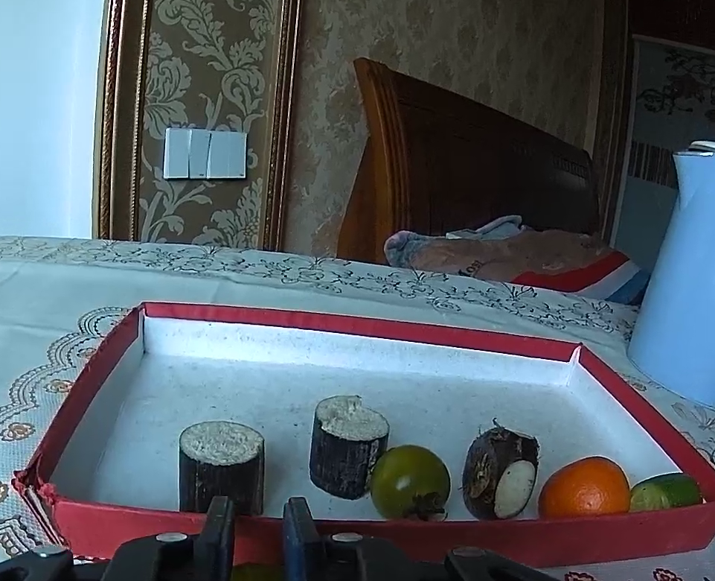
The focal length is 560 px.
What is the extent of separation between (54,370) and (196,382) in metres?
0.089

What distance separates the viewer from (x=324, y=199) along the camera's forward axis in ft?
4.260

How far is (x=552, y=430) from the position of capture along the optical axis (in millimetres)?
328

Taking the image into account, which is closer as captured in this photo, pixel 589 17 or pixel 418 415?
pixel 418 415

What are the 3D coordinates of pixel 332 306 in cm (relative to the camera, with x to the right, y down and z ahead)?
(-2.2, 1.4, 48.7)

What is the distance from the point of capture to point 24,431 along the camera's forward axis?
23.2 centimetres

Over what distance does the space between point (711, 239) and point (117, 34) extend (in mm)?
839

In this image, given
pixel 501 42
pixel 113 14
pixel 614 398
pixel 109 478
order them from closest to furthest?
pixel 109 478 → pixel 614 398 → pixel 113 14 → pixel 501 42

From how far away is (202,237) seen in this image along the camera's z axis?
39.75 inches

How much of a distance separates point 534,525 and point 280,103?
1.015 m

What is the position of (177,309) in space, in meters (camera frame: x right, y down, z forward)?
(-0.111, 0.010, 0.333)

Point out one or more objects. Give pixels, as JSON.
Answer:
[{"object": "red tray", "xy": [413, 541]}]

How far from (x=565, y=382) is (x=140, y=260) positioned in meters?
0.429

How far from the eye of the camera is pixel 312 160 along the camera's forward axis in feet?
4.066

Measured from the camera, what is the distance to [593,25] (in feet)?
8.063

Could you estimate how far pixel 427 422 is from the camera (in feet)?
1.022

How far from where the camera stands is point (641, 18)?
303.9 centimetres

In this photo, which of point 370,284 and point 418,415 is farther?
point 370,284
